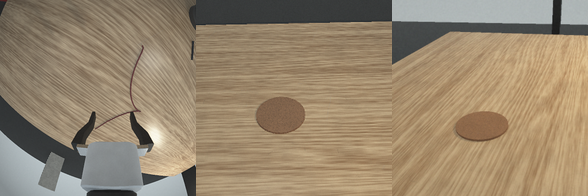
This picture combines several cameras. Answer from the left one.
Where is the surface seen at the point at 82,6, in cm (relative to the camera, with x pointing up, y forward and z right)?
(20.3, 15.9, -4.4)

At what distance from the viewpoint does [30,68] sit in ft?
0.826

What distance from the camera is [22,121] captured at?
1.822 m

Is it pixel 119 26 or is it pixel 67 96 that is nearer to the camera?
pixel 119 26

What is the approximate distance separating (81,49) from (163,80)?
0.704ft

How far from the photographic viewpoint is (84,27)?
18.5cm

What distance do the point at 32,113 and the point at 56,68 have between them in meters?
0.236

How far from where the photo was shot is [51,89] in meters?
0.276

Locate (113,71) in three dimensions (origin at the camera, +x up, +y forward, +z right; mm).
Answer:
(62, 225, 35)

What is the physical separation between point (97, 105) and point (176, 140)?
37.8 cm

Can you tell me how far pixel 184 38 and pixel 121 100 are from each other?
0.776 ft

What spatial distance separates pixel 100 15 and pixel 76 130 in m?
0.351

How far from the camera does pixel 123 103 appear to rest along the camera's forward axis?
26.3 cm

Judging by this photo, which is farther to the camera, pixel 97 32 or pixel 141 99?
pixel 141 99

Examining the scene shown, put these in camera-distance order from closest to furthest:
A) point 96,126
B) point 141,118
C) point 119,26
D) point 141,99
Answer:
point 119,26 → point 141,99 → point 141,118 → point 96,126

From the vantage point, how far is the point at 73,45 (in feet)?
0.682

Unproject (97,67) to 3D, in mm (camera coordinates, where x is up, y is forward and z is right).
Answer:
(71, 226, -2)

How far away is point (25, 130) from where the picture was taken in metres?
1.974

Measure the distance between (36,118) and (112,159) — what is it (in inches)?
15.13

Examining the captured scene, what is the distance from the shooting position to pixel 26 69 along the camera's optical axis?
0.834 feet

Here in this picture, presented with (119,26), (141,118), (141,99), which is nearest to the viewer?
(119,26)

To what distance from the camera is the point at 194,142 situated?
31.5 cm

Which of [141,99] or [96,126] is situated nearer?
[141,99]
